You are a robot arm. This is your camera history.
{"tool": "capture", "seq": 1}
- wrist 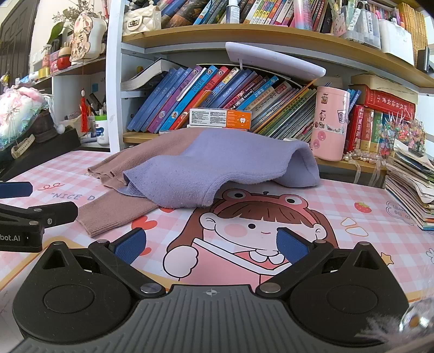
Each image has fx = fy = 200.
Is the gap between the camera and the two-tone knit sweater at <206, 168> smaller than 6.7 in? no
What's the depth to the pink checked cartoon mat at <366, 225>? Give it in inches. 9.3 in
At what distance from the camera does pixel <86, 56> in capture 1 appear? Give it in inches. 17.4 in
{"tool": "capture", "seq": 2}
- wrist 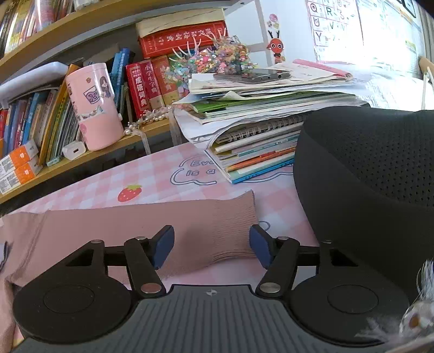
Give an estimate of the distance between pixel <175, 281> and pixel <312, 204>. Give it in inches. 5.0 in
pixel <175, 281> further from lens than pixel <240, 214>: no
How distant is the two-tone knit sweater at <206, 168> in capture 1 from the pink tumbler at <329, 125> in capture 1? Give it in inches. 11.8 in
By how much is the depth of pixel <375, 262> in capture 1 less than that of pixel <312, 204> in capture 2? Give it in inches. 3.8 in
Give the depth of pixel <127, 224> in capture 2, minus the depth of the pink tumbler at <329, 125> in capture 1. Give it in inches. -6.4 in
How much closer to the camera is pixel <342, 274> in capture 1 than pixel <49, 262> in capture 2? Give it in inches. 4.5 in
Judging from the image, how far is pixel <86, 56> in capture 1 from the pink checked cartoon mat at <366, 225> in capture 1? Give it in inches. 30.8 in
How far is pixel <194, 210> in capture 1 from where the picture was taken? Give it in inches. 10.9 in
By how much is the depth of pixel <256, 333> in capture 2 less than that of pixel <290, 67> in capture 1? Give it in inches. 12.2 in
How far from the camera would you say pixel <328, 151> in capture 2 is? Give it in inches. 5.3 in
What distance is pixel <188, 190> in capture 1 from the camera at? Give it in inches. 9.2 in
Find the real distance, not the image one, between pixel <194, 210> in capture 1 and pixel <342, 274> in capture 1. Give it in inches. 9.2 in
